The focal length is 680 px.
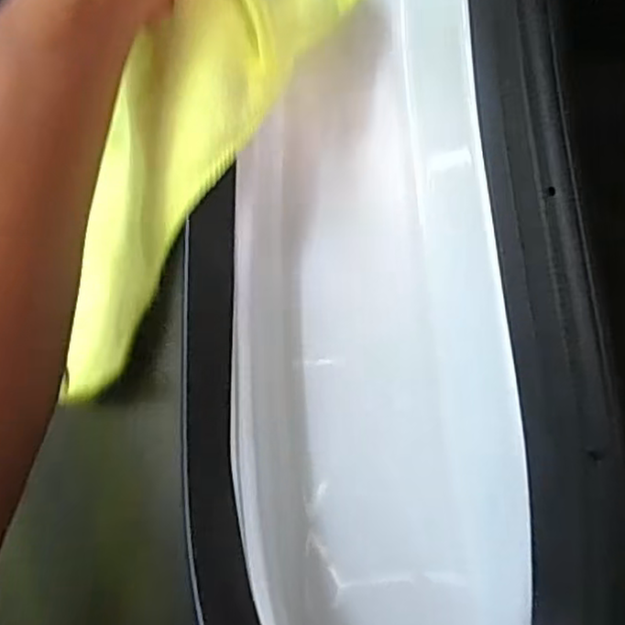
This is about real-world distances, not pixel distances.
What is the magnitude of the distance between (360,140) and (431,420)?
139mm

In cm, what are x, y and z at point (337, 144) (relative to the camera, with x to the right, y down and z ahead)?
(1.2, -8.4, 32.8)

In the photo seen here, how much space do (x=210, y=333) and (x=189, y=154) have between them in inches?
2.76

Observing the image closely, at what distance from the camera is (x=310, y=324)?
323 mm

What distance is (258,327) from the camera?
31.1 centimetres

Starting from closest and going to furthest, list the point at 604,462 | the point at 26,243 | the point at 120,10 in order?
the point at 26,243
the point at 120,10
the point at 604,462

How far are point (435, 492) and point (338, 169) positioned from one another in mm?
159

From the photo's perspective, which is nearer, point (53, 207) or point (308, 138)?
point (53, 207)

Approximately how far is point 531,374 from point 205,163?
15.6 cm

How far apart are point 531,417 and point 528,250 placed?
2.66 inches

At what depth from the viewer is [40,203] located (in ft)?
0.691

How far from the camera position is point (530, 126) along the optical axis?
0.893 feet

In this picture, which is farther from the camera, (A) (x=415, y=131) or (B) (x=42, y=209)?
(A) (x=415, y=131)

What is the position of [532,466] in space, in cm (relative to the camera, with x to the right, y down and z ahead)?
(8.9, 6.1, 28.5)

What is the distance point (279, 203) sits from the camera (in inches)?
12.42

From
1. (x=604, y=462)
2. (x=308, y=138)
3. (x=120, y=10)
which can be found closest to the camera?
(x=120, y=10)

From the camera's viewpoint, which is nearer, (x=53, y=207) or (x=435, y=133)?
(x=53, y=207)

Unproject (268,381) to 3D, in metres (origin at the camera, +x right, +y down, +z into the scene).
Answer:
(-0.020, 0.030, 0.312)

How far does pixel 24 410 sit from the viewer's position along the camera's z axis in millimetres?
218

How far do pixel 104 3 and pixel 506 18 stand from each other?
16.4 centimetres

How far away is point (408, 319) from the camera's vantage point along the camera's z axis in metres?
0.334

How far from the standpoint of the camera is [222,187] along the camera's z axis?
272 millimetres

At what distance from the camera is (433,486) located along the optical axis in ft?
1.077
